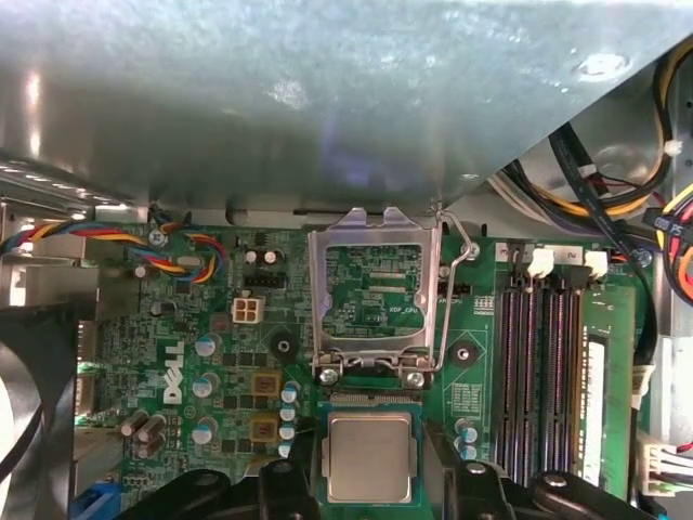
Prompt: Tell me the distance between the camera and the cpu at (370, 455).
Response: From the lens, the cpu at (370, 455) is about 6.0 inches away.

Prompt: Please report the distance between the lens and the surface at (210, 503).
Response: In this image, the depth of the surface at (210, 503) is roughly 3.7 inches.

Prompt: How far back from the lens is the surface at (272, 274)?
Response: The distance between the camera and the surface at (272, 274) comes out to 7.1 inches.

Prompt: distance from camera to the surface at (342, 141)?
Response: From where the picture was taken, the surface at (342, 141) is about 3.5 inches away.

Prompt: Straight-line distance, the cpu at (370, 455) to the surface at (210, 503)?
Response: The surface at (210, 503) lies at a distance from the cpu at (370, 455) of about 2.8 inches.

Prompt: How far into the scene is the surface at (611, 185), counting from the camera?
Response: Measured from the camera, the surface at (611, 185) is 7.3 inches away.

